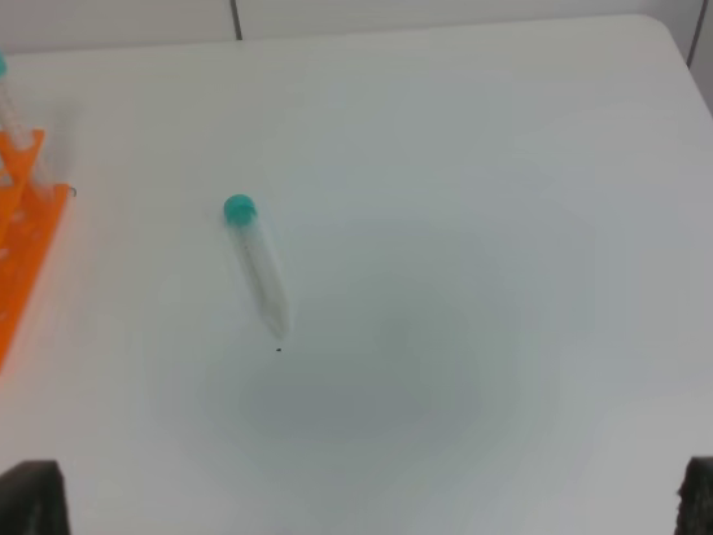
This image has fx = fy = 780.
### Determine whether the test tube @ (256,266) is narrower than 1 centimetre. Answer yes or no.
No

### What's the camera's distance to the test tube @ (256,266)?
The test tube @ (256,266) sits about 51.0 centimetres away.

